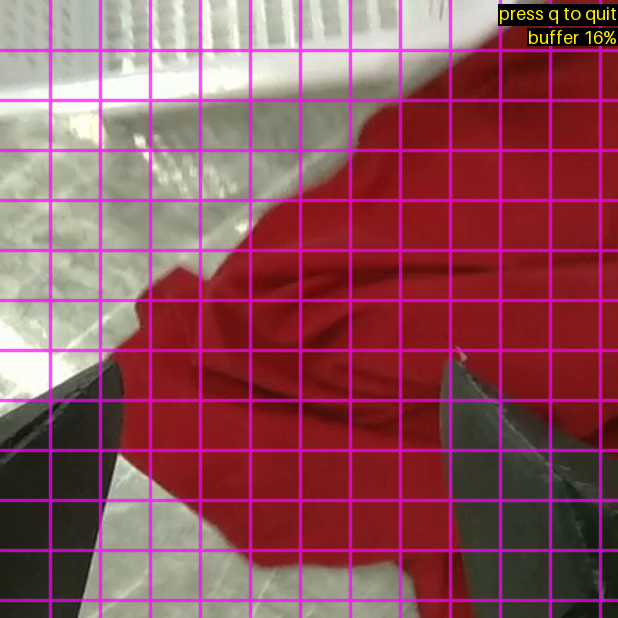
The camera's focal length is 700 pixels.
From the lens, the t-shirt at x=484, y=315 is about 28.0 centimetres away.
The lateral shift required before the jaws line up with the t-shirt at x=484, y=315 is 7.7 centimetres to the right.
